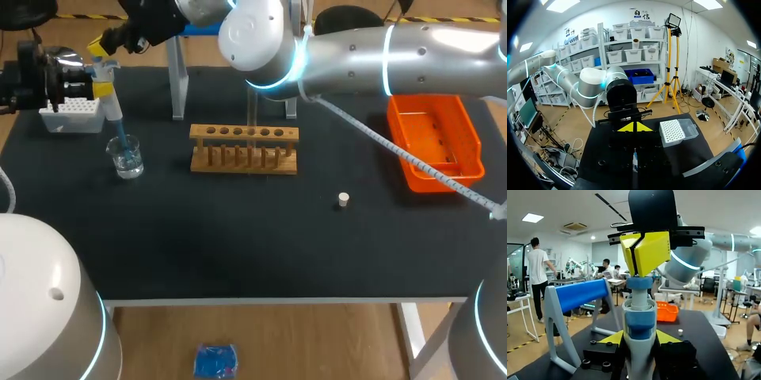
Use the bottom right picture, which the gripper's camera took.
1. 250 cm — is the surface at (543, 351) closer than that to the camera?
Yes
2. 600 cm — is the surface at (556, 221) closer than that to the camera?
Yes
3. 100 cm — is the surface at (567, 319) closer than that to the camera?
No
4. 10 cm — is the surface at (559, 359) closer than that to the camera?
No
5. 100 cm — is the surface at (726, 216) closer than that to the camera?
No
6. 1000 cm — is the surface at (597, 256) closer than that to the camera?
Yes
